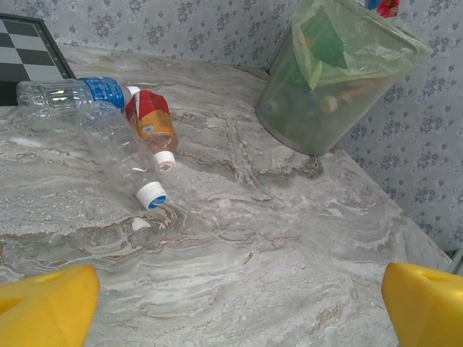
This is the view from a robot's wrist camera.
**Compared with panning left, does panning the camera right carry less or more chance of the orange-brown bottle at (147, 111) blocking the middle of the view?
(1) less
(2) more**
1

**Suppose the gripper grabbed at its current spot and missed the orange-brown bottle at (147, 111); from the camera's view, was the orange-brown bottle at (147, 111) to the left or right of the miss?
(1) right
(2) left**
2

